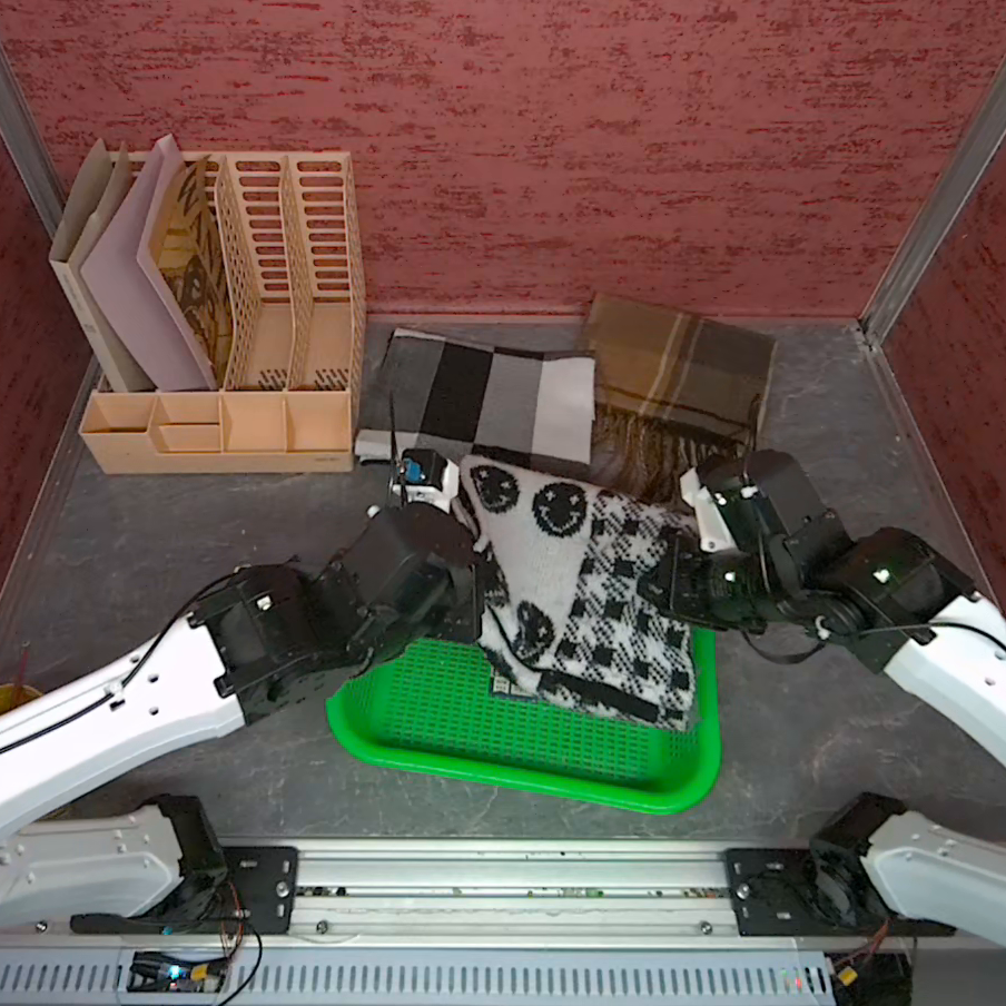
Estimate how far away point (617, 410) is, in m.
1.102
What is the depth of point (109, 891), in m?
0.588
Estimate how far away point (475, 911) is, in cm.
74.6
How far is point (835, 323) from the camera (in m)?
1.238
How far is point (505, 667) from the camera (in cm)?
75.4
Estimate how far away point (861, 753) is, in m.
0.842
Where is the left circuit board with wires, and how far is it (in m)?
(150, 972), 0.731 m
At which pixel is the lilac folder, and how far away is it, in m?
(157, 344), 1.012 m
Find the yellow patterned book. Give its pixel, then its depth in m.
(187, 258), 1.012 m
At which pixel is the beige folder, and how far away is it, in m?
(118, 372), 0.993 m
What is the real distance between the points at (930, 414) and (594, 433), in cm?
50.3
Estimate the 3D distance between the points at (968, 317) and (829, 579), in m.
0.731
